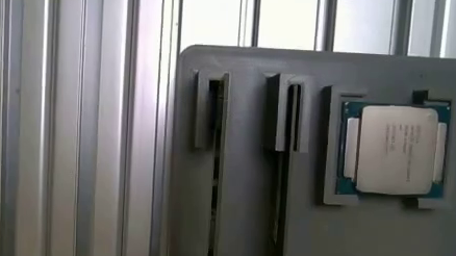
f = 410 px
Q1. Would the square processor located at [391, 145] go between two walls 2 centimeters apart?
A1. No.

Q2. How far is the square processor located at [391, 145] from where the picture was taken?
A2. Maybe 7.7 inches.

